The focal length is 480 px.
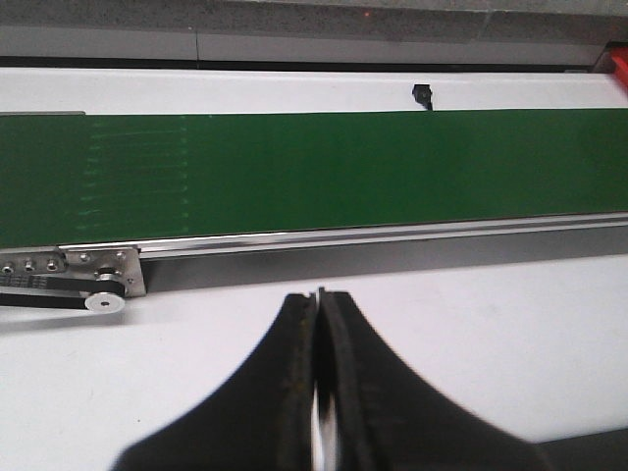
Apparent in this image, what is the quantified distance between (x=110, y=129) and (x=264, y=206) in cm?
16.3

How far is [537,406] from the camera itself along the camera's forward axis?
0.381 meters

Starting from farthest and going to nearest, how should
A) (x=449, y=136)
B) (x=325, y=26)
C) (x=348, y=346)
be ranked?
1. (x=325, y=26)
2. (x=449, y=136)
3. (x=348, y=346)

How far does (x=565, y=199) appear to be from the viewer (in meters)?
0.439

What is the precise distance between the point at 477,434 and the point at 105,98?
591 mm

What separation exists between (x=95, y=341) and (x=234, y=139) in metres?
0.204

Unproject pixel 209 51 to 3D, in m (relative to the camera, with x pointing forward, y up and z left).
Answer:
(0.612, 0.205, 0.133)

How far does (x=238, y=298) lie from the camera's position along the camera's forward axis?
1.359ft

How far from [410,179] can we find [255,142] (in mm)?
145

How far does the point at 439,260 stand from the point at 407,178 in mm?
91

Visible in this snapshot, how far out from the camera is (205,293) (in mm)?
414

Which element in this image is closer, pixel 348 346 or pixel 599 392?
pixel 348 346

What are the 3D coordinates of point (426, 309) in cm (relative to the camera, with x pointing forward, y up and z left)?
(42.9, -8.5, -9.9)

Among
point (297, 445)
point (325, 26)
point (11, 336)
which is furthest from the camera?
point (325, 26)

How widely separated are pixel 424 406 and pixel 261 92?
574mm

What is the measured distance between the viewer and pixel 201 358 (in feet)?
1.234

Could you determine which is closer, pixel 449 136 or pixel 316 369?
pixel 316 369

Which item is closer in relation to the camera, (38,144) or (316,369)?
(316,369)

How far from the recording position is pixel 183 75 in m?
0.614

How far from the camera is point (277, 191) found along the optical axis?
1.332 feet

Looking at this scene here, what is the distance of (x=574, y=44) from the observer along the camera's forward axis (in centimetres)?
69.3

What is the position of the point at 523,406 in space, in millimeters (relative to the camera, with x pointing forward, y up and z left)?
(380, -151, -163)

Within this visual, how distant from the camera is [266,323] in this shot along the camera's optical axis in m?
0.403
